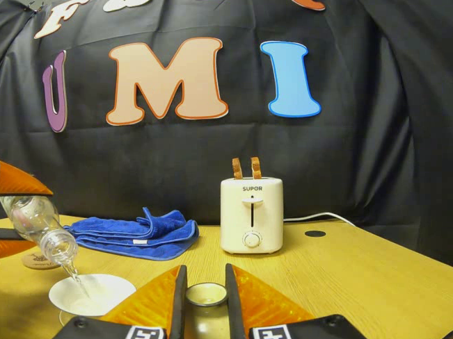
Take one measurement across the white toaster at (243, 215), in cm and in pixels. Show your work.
Real size ≈ 12.3 cm
Opposite edges: (220, 215), (282, 215)
Size in the image = 282 - 220 = 62 px
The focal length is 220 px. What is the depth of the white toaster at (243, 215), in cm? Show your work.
Distance from the camera = focal length * real size / size in the image = 220 * 12.3 / 62 = 43.6 cm
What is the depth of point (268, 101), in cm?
63.1
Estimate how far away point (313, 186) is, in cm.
63.4
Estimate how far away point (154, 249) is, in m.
0.442
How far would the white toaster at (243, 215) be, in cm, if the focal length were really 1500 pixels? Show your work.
Distance from the camera = focal length * real size / size in the image = 1500 * 12.3 / 62 = 297.6 cm
